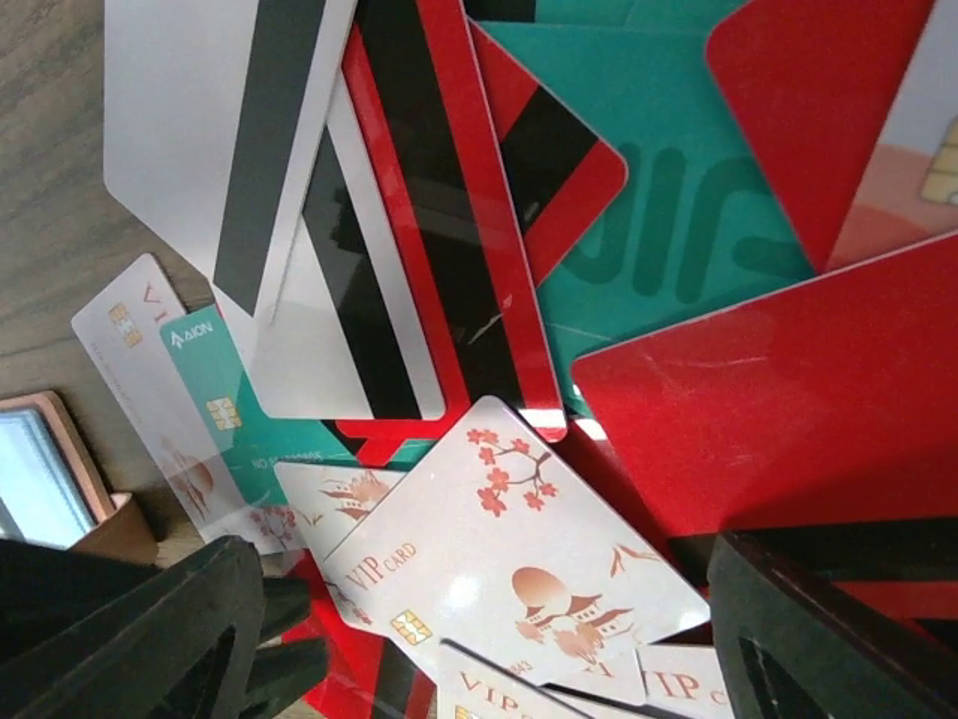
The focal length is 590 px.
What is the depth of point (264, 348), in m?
0.127
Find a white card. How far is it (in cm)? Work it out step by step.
Pixel: (490, 553)
Edges: (401, 482), (592, 666)
Apparent size = sqrt((592 - 401)^2 + (666 - 482)^2) = 265 px
Real size ≈ 5.4 cm
Distance = focal length * real size / apparent size = 590 * 5.4 / 265 = 12.0 cm
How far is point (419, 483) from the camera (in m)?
0.120
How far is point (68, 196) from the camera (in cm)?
14.8
